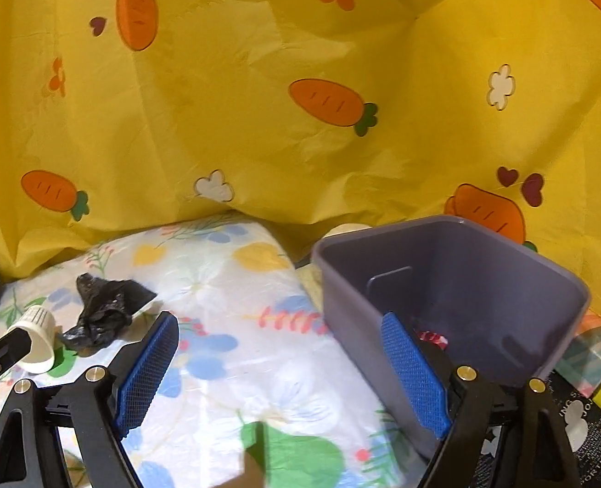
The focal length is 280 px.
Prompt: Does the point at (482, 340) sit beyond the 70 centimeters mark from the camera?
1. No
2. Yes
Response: 1

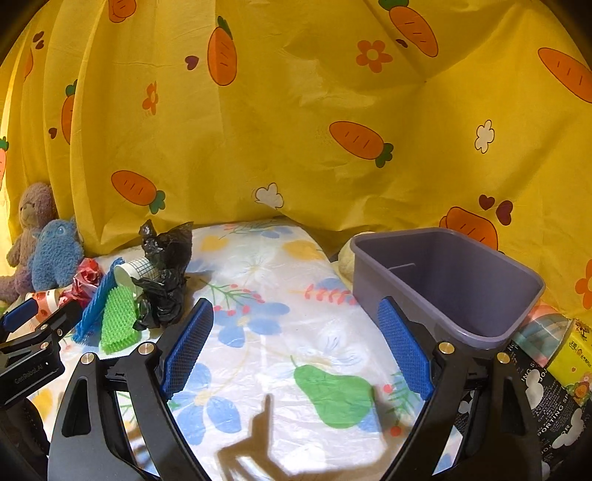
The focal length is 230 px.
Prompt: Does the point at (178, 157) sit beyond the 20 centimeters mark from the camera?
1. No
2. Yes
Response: 2

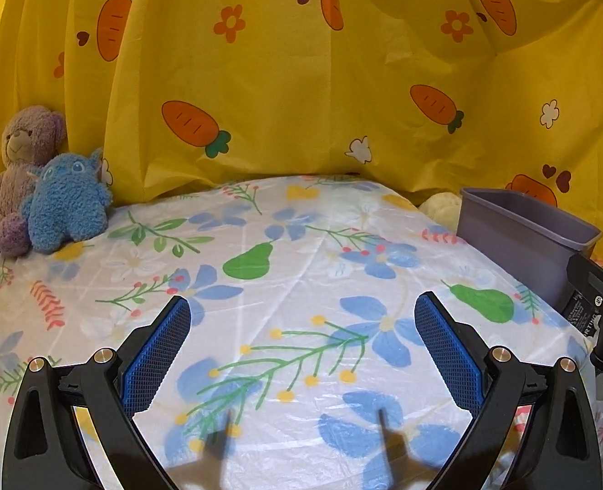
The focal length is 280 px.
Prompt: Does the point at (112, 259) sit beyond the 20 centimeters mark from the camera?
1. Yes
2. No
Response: 1

